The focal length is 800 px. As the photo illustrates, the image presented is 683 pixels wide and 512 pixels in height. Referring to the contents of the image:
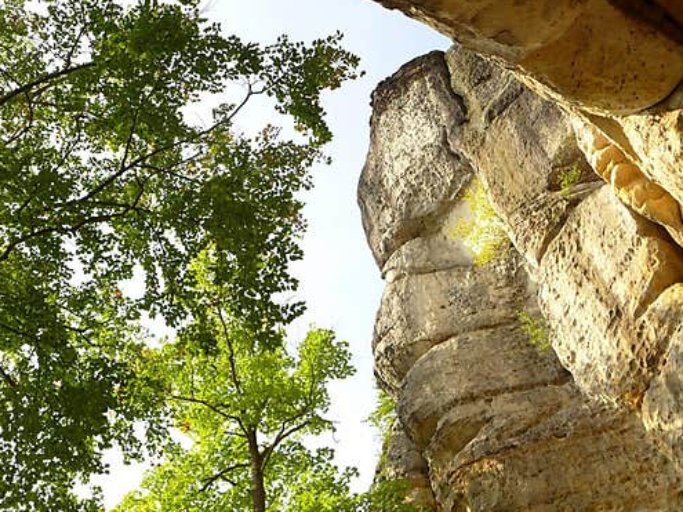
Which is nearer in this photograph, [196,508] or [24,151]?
[24,151]

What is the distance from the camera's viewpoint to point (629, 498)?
37.5ft

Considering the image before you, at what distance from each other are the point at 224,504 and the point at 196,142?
855cm

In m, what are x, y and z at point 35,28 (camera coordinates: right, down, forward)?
(-4.40, -3.27, 11.65)

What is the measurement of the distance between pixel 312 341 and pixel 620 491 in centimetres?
906

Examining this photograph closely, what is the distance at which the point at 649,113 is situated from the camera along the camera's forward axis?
8413 mm

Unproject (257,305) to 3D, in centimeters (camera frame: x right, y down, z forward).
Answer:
(-111, 66, 1069)

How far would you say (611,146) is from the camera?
10493 millimetres

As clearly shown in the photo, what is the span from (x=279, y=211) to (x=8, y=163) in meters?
3.54

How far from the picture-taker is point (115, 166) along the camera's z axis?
11472 millimetres

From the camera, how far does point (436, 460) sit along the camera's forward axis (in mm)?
14906

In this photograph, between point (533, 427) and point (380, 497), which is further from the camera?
point (380, 497)

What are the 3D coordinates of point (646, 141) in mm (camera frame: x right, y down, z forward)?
(3302, -1240, 8624)

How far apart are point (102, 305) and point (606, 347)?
7388 millimetres

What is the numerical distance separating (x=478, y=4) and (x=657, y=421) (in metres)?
7.02

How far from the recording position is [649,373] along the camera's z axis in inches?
441

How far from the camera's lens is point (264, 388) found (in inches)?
689

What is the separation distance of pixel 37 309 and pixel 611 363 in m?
8.15

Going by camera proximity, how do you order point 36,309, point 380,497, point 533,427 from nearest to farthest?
point 36,309
point 533,427
point 380,497

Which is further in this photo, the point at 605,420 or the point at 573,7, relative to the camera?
the point at 605,420

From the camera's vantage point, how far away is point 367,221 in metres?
21.1

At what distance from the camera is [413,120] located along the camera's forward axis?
64.1 ft

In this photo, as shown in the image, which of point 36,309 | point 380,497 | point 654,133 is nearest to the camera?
point 654,133
